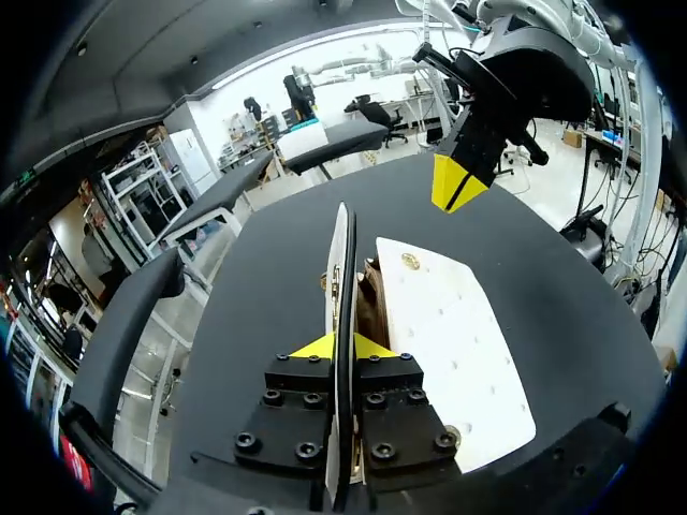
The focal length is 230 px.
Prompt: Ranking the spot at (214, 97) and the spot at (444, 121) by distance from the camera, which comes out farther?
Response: The spot at (214, 97).

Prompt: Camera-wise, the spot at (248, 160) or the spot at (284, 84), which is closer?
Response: The spot at (284, 84).

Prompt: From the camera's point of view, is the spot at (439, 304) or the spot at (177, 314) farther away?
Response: The spot at (177, 314).

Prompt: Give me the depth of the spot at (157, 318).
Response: Around 111 centimeters.

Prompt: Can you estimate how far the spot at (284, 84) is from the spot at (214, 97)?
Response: Around 225 centimeters.

